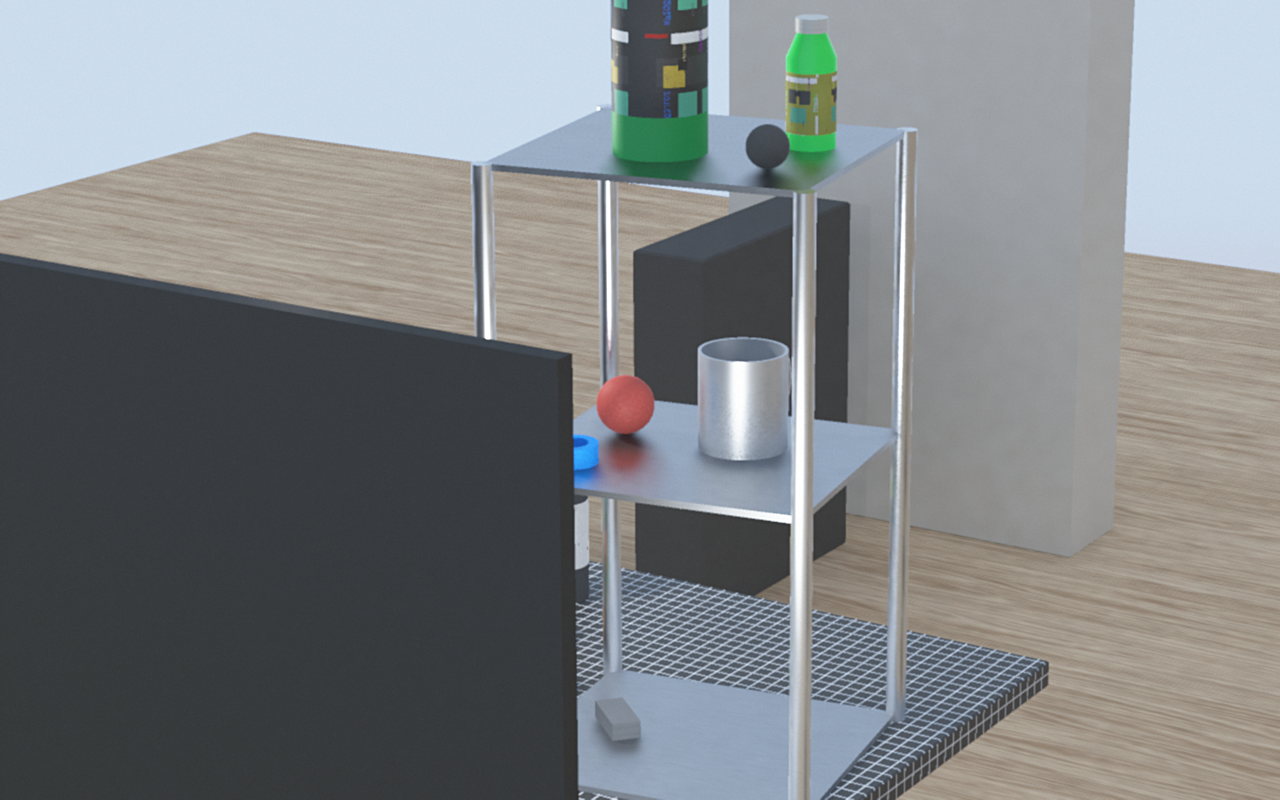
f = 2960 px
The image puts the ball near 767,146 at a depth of 260 cm.
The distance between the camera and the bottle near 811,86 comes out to 268 cm.
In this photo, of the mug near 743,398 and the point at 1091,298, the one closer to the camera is the mug near 743,398.
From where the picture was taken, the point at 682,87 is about 264 cm away.
